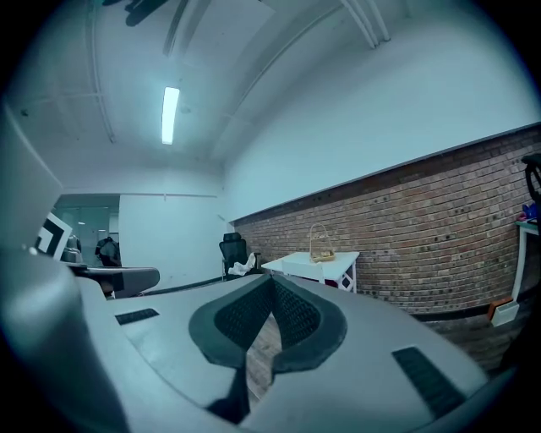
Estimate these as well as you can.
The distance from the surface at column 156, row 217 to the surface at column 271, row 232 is 245 cm.
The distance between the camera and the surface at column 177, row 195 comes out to 252 cm.
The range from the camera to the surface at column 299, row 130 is 139 cm.
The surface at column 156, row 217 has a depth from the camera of 218 cm.
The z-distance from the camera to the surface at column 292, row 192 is 154 cm.
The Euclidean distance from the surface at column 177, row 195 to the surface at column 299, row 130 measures 279 cm.
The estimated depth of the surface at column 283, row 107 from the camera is 156 cm.
